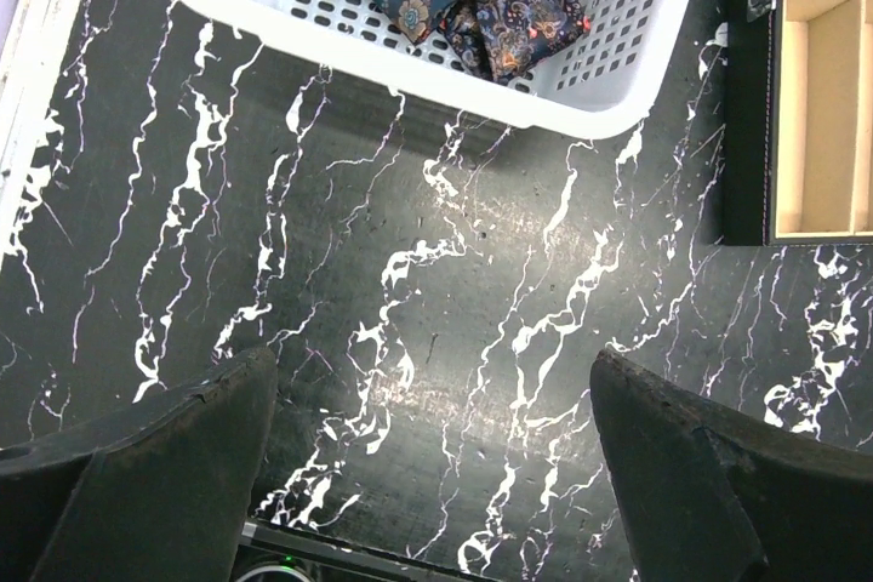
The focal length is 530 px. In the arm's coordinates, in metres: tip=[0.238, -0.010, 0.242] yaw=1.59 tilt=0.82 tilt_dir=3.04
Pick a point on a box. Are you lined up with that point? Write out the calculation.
Box: at (833, 60)
Spot straight below the gripper: (394, 298)
Error right in the image: about 0.310 m
Error up in the image: about 0.172 m
Image right, in the arm's axes = (cos(yaw), sin(yaw)) = (cos(1.59), sin(1.59)) = (-0.019, 1.000)
Image up, in the arm's axes = (-sin(yaw), cos(yaw)) = (-1.000, -0.019)
Move = error right * image right + error up * image up = 0.310 * (-0.019, 1.000) + 0.172 * (-1.000, -0.019) = (-0.178, 0.307) m
Goal = tip + move = (0.238, -0.010) + (-0.178, 0.307) = (0.060, 0.297) m
Distance to move = sqrt((-0.178)^2 + 0.307^2) = 0.355 m
Lined up (within 0.02 m)? 0.355 >= 0.02, so no
